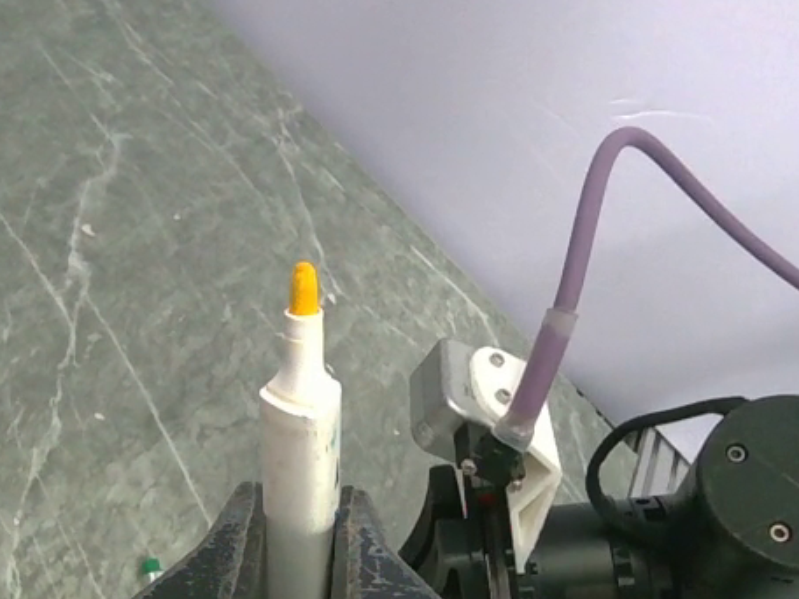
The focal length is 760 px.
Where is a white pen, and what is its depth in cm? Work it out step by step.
Location: (300, 393)
Endpoints: (267, 532), (332, 532)
Size in the image = 332 - 267 = 65 px
Physical size ≈ 1.0 cm
Depth = focal length × physical size / size in the image = 760 × 1.0 / 65 = 11.7 cm
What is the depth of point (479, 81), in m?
0.717
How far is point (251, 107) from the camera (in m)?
0.681
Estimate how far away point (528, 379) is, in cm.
24.8
